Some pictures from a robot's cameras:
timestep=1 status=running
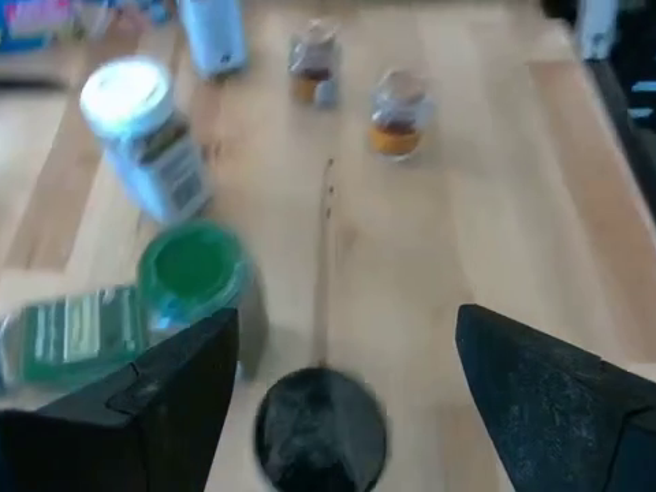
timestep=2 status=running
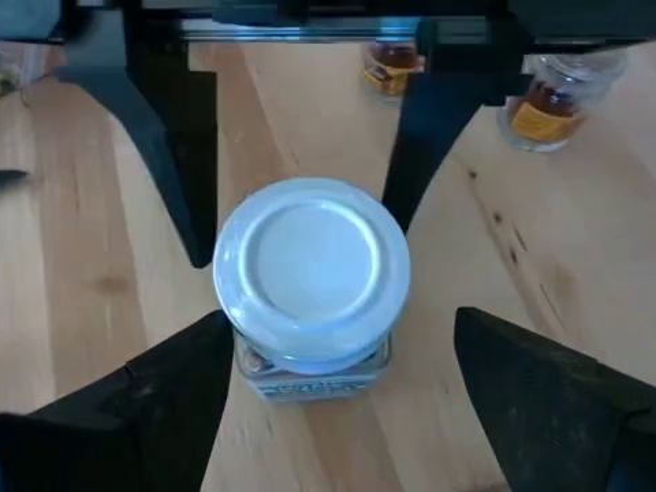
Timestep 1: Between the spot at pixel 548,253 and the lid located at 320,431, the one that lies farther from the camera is the spot at pixel 548,253.
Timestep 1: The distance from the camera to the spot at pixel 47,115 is 355 mm.
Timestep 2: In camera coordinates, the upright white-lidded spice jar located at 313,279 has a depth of 98 mm.
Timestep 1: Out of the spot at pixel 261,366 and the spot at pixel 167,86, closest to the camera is the spot at pixel 167,86.
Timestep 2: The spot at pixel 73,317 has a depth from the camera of 202 mm.
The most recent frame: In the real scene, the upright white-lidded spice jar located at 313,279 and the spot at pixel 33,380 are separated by 167 mm, point to point.
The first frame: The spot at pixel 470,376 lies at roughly 100 mm from the camera.
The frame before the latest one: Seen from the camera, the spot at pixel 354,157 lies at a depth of 344 mm.
